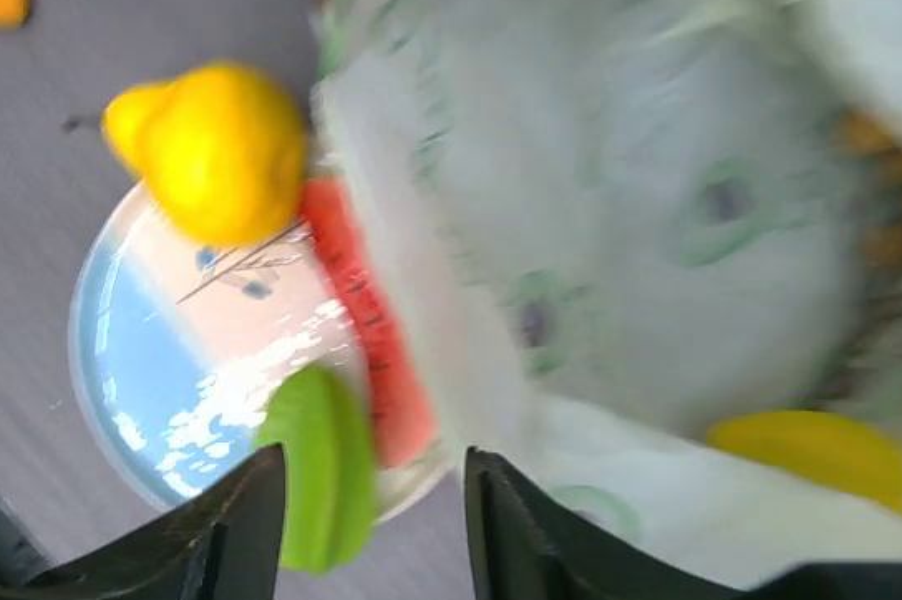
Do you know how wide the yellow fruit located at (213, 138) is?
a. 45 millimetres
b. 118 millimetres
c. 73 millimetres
c
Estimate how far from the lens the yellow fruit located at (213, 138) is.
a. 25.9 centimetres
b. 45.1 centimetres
a
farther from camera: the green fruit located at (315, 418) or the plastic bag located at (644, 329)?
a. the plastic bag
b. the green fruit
a
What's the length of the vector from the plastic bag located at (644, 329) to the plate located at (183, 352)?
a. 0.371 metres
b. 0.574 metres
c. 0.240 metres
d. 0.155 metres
c
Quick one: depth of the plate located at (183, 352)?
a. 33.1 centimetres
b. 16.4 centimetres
a
